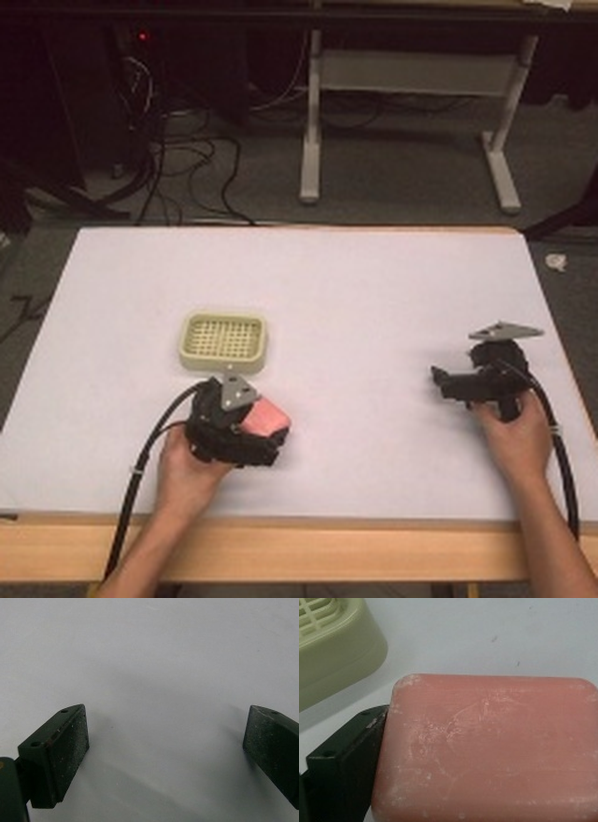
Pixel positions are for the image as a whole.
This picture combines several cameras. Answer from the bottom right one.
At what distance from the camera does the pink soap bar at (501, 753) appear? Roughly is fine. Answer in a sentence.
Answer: The pink soap bar at (501, 753) lies at roughly 72 millimetres from the camera.
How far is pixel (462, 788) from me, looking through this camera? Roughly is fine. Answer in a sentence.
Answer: From where the picture was taken, pixel (462, 788) is about 68 millimetres away.
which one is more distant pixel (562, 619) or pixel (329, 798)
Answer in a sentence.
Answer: Measured from the camera, the farther of pixel (562, 619) and pixel (329, 798) is pixel (562, 619).
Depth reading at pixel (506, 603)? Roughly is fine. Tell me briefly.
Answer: By my estimate, pixel (506, 603) is 160 millimetres from the camera.
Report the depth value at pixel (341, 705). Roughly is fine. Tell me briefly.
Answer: By my estimate, pixel (341, 705) is 133 millimetres from the camera.
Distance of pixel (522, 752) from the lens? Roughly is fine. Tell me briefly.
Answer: By my estimate, pixel (522, 752) is 72 millimetres from the camera.
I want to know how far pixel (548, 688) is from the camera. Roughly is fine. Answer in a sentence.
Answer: The estimated depth of pixel (548, 688) from the camera is 83 millimetres.
